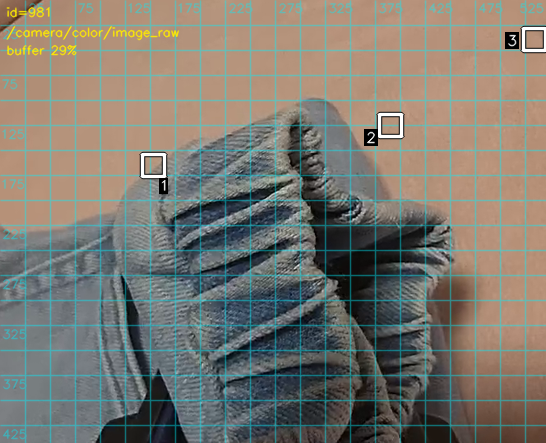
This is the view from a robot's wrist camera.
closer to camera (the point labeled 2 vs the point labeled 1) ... the point labeled 2
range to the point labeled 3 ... 16.5 cm
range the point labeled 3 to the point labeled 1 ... 16.9 cm
